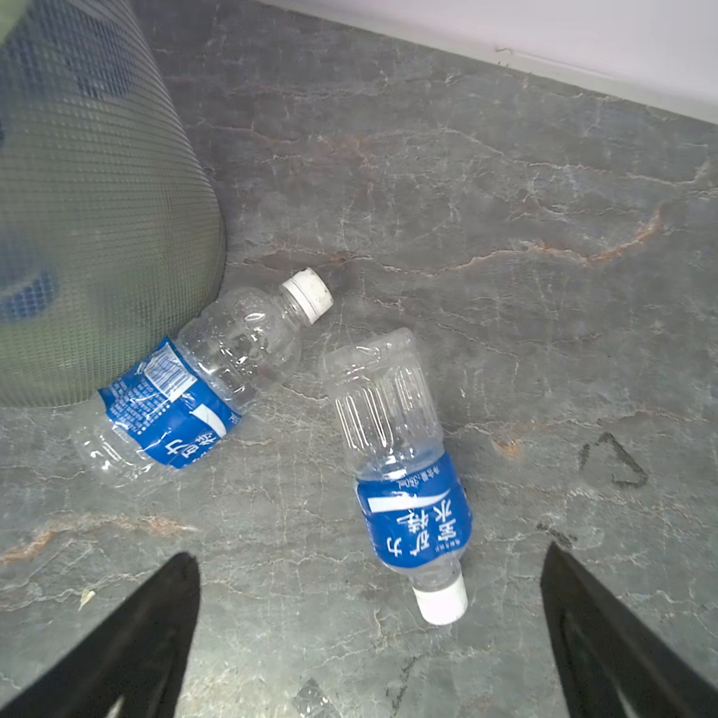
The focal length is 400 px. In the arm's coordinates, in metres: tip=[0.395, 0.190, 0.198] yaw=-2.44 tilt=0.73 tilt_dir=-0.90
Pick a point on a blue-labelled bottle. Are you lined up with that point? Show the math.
Blue-labelled bottle: pixel (409, 489)
Spot straight below the gripper: (357, 506)
Gap right in the image ≈ 0.027 m
Gap up in the image ≈ 0.010 m
Image right, in the arm's axes = (cos(yaw), sin(yaw)) = (cos(-2.44), sin(-2.44)) = (-0.764, -0.645)
Image up, in the arm's axes = (-sin(yaw), cos(yaw)) = (0.645, -0.764)
Move = gap right * image right + gap up * image up = 0.027 * (-0.764, -0.645) + 0.010 * (0.645, -0.764) = (-0.014, -0.025) m
Target = tip + move = (0.395, 0.190) + (-0.014, -0.025) = (0.381, 0.165) m
Length of the move = sqrt((-0.014)^2 + (-0.025)^2) = 0.029 m
Lined up (within 0.02 m)? 0.029 >= 0.02, so no
